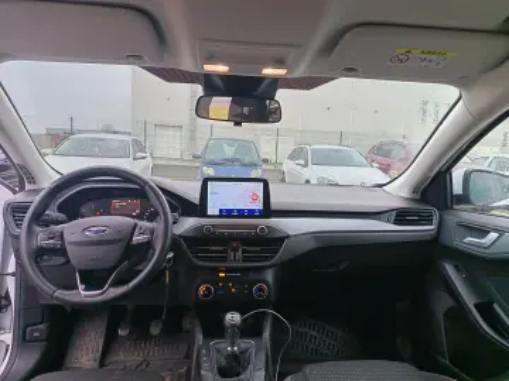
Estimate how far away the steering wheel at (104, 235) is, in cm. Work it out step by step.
Edge pixels: (19, 235), (172, 235)
Real span: about 40.2 cm
Span in the image = 172 - 19 = 153 px
Focal length: about 350 px
Depth = focal length * real span / span in the image = 350 * 40.2 / 153 = 92.0 cm
